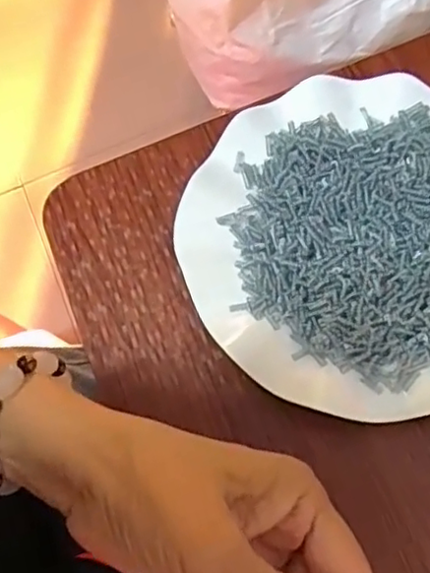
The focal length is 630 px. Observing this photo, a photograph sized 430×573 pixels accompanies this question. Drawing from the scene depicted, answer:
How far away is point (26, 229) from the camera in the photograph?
0.954m

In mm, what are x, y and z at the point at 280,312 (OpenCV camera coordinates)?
(33, 13, 313)

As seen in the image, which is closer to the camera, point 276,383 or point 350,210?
point 276,383

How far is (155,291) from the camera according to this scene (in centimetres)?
34.5

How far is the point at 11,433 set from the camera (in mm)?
245

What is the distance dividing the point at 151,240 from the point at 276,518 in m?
0.177

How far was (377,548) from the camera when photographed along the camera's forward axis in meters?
0.285

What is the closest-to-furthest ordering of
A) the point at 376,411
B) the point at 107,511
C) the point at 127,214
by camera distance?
the point at 107,511 → the point at 376,411 → the point at 127,214

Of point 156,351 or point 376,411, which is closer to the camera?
point 376,411

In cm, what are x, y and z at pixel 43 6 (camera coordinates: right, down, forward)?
(-32.9, -54.0, 121.1)

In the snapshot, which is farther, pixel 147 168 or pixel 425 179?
pixel 147 168

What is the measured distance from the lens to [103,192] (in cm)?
36.4

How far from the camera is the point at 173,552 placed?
0.207m

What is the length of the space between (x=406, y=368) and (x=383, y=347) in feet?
0.048

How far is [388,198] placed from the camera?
1.063 feet

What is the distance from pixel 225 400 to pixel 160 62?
88.2 cm

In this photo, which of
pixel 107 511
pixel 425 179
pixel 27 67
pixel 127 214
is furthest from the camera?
pixel 27 67

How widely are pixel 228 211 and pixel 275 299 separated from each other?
0.055 m

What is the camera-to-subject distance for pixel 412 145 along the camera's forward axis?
330 mm

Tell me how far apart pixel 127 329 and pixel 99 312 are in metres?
0.018

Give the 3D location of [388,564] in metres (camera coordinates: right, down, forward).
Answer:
(0.078, 0.125, 0.283)

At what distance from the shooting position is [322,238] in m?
0.323
